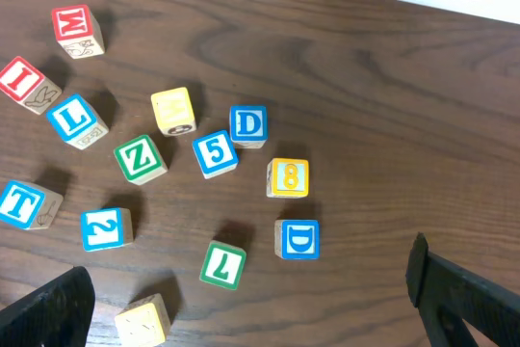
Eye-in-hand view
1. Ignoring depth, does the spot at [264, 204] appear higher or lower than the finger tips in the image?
In the image, the spot at [264, 204] appears higher than the finger tips.
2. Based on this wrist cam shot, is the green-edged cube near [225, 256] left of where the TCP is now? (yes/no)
yes
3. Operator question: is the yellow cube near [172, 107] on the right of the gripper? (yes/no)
no
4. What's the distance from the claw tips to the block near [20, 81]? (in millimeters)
That's about 260 millimeters.
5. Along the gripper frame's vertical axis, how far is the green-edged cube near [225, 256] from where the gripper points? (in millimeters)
It's 91 millimeters down.
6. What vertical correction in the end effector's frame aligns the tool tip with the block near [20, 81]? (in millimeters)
It's 34 millimeters up in the gripper's frame.
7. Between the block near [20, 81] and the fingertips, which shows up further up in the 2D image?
In the 2D image, the block near [20, 81] appears further up.
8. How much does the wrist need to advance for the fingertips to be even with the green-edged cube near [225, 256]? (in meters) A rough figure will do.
Around 0.12 meters to go.
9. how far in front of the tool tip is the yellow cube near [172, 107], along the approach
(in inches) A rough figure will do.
7 inches more.
